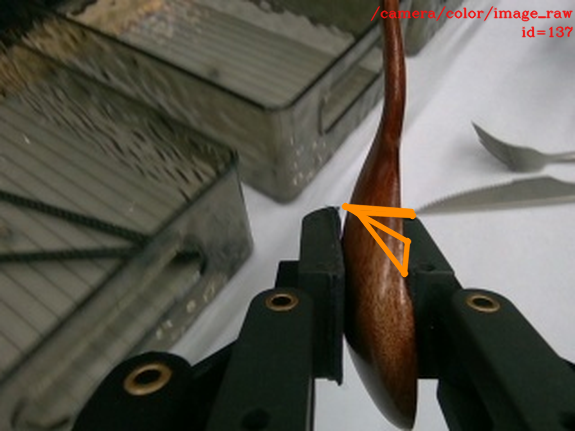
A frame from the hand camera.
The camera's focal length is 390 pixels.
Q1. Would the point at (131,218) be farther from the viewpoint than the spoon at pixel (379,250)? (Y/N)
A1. Y

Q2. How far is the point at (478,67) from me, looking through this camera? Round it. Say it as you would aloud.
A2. twelve inches

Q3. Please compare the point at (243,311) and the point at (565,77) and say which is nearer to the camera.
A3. the point at (243,311)

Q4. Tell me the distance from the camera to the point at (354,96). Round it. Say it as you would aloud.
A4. ten inches

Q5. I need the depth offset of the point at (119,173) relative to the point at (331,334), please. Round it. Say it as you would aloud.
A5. seven inches

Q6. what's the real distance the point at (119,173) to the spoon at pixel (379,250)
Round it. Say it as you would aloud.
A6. nine inches

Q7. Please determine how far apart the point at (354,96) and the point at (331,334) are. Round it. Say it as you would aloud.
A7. eight inches

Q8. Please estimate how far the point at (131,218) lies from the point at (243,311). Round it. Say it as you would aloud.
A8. four inches

